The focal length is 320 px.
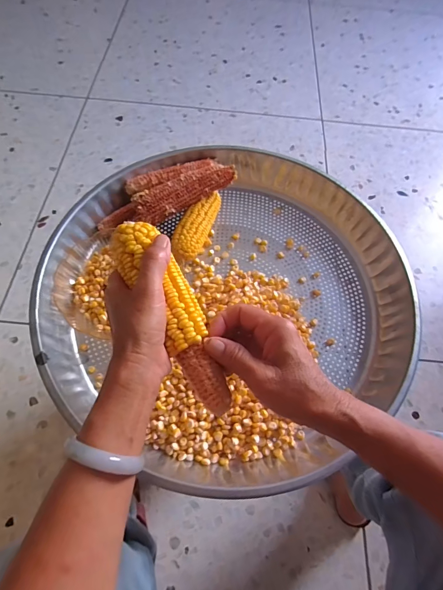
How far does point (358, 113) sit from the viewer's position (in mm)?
1269

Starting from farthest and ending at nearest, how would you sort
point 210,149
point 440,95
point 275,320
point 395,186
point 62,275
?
point 440,95 → point 395,186 → point 210,149 → point 62,275 → point 275,320

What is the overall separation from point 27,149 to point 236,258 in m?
0.976

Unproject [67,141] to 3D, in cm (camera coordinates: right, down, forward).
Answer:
(-52.8, -52.9, 110.8)

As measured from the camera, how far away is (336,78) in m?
1.362

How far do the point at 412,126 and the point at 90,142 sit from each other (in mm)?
1221

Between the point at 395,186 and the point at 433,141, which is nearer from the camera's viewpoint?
the point at 395,186

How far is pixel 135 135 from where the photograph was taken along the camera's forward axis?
1138 millimetres

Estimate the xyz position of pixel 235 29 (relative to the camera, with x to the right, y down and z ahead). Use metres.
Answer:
(0.065, -1.246, 1.510)

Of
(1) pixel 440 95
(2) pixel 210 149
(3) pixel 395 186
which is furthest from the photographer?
(1) pixel 440 95

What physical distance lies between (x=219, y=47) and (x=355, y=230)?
1.370 metres

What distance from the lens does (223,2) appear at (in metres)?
1.618

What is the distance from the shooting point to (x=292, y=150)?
45.35 inches

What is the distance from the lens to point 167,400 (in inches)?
15.96

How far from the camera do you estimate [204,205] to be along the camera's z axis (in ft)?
1.653

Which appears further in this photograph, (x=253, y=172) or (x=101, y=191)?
(x=253, y=172)

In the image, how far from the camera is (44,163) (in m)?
1.052

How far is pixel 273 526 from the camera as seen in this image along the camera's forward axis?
0.653 m

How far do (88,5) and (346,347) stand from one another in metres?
2.010

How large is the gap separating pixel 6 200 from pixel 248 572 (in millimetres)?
1151

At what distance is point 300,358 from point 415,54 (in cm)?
196.5

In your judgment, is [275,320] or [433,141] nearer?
[275,320]

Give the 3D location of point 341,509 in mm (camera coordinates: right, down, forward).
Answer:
(246, 441, 664)
